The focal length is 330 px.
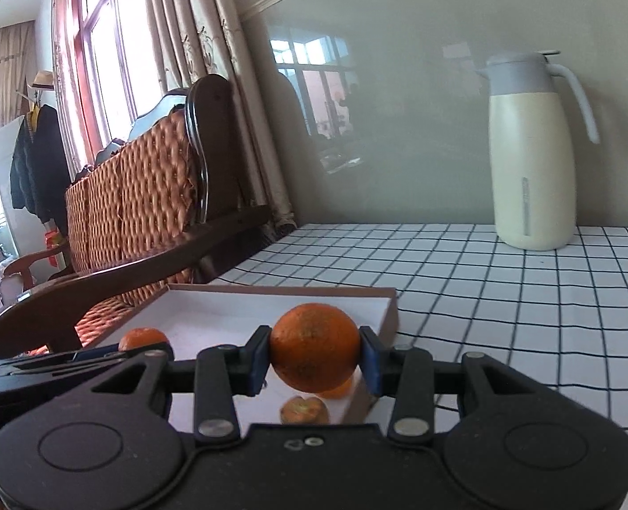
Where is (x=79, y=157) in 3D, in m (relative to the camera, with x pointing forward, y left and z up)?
(1.538, 1.377, 0.571)

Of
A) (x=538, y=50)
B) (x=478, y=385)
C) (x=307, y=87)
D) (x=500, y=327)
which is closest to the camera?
(x=478, y=385)

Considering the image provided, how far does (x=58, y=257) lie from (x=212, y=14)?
2113mm

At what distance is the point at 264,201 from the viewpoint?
2.602 ft

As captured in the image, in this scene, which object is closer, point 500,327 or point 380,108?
point 500,327

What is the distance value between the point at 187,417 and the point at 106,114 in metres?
1.883

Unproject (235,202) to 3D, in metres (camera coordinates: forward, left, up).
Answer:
(0.753, 0.181, 0.123)

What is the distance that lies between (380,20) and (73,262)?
193.7cm

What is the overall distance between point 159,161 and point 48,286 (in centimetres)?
47.2

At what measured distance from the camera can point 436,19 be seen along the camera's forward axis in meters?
0.448

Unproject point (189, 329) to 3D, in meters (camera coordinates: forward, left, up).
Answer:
(0.413, 0.166, -0.099)

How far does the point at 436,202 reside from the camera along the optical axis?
1.964 ft

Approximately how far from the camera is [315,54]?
0.616m

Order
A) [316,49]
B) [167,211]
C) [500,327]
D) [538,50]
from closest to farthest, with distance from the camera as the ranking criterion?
[500,327]
[538,50]
[316,49]
[167,211]

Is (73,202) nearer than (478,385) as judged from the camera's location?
No

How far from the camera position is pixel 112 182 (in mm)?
1026

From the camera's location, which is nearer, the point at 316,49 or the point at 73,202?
the point at 316,49

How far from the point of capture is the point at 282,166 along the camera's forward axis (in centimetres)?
79.0

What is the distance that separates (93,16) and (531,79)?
2235mm

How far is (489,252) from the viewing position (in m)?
0.429

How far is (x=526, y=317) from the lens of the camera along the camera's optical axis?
0.283m

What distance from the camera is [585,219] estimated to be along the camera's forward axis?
0.428 metres

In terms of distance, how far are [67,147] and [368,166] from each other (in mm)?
1951
